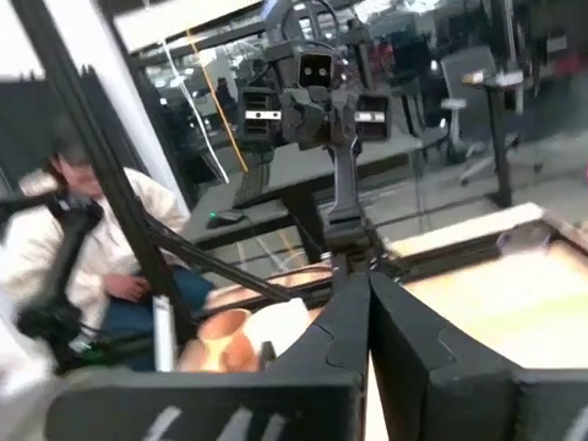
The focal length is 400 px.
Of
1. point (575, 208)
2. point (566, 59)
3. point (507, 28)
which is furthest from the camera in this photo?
point (507, 28)

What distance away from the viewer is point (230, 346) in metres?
0.647

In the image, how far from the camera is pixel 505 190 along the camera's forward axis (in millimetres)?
2806

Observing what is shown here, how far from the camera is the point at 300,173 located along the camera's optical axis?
1.264 metres

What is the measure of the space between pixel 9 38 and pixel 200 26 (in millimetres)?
1474

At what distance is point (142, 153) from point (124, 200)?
3.237 metres

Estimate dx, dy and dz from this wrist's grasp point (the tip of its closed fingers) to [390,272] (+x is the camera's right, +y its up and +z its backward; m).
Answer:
(0.164, -0.081, -0.642)

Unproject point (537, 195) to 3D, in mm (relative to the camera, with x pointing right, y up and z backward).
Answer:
(1867, 193, -2872)

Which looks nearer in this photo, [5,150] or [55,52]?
[55,52]

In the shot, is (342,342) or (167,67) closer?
(342,342)

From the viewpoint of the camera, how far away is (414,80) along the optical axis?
359.9 centimetres

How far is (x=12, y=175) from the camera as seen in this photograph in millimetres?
2995

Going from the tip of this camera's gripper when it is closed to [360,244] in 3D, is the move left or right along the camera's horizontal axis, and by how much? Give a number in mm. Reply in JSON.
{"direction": "right", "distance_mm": 100}

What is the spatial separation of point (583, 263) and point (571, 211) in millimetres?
2372

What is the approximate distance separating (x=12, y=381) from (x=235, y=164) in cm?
238.8

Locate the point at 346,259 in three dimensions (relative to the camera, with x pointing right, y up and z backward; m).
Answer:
(0.098, -0.072, -0.732)

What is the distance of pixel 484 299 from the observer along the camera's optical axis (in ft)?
2.021

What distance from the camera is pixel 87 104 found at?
66.9 cm

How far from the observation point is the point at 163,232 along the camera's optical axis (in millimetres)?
757

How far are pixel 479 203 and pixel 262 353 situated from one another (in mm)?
3078

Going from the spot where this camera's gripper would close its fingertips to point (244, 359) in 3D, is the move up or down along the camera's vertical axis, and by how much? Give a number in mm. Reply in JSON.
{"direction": "down", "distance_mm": 205}

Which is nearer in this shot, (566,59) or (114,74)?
(566,59)

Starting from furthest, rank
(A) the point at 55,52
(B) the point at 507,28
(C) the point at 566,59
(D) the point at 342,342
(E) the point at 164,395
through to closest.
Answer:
(B) the point at 507,28 > (C) the point at 566,59 > (A) the point at 55,52 > (D) the point at 342,342 > (E) the point at 164,395

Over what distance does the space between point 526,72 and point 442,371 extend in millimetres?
2595

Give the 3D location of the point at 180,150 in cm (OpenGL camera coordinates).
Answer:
(-106.5, 67.0, -390.7)

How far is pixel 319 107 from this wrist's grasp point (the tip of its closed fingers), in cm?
40.7

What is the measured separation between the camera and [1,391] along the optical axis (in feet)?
9.474
